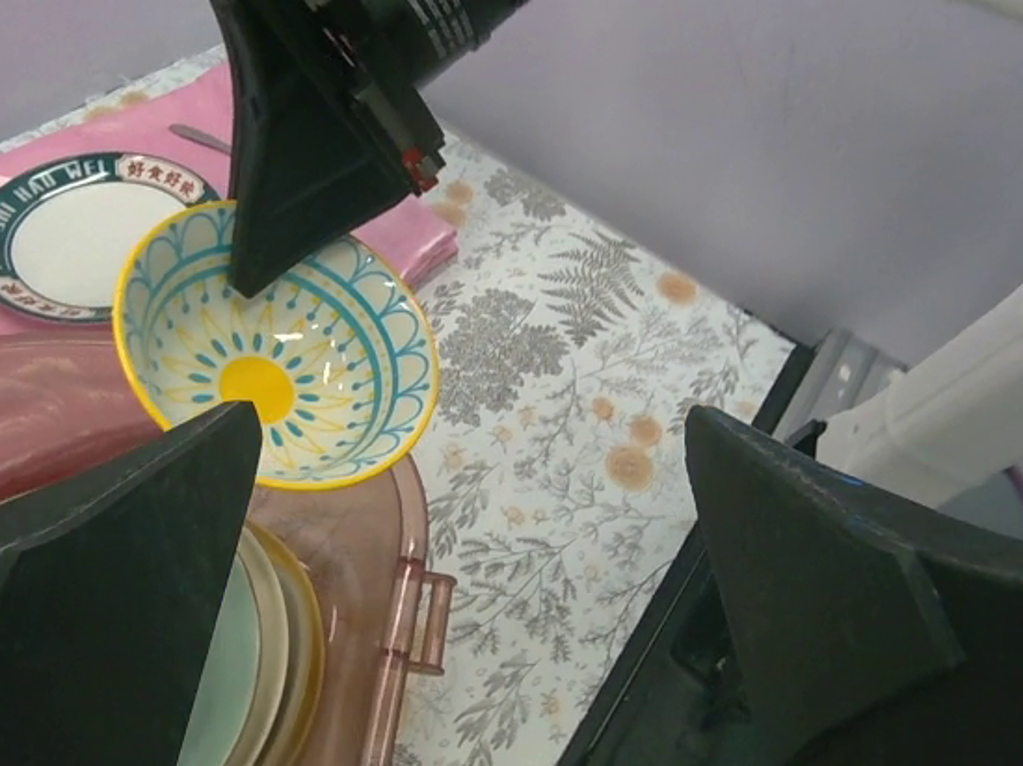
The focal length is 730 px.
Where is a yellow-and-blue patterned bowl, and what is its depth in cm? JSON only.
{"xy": [332, 354], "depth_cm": 31.3}
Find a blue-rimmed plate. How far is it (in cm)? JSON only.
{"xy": [51, 238], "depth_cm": 60.8}
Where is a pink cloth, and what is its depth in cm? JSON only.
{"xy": [406, 235], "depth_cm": 66.0}
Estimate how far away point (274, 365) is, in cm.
30.5
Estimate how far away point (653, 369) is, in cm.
65.2
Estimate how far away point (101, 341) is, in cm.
54.7
